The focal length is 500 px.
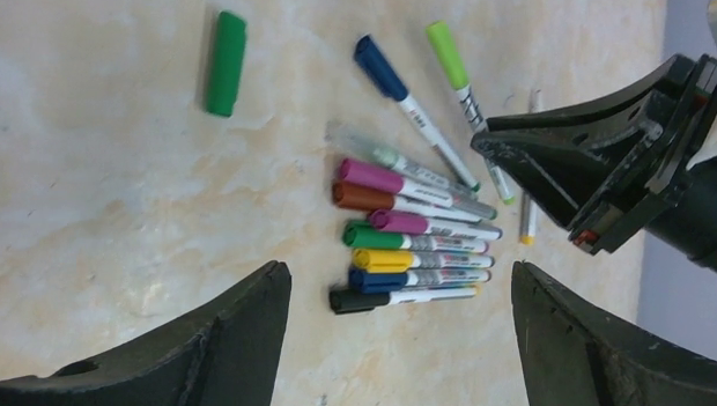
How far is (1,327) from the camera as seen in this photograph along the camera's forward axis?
173 millimetres

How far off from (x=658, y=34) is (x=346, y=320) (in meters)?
0.632

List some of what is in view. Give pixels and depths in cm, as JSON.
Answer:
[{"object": "loose green cap", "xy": [224, 61], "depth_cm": 21.1}]

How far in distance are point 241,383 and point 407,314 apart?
8.88 inches

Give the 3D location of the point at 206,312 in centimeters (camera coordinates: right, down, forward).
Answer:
(-3.1, 2.2, 10.4)

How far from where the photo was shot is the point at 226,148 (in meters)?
0.224

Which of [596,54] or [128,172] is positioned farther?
[596,54]

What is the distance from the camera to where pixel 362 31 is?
0.274 metres

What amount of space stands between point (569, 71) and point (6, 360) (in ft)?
1.517

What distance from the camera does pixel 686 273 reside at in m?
0.695

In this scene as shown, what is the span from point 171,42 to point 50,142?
0.194ft

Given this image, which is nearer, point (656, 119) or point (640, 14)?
point (656, 119)

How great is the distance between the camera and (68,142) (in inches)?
7.18

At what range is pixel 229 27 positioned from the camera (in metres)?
0.210

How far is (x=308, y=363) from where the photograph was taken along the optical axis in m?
0.266

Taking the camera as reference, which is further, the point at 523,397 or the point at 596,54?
the point at 596,54

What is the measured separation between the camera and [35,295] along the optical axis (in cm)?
17.9

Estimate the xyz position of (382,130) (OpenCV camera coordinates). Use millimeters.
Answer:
(14, -42, 291)
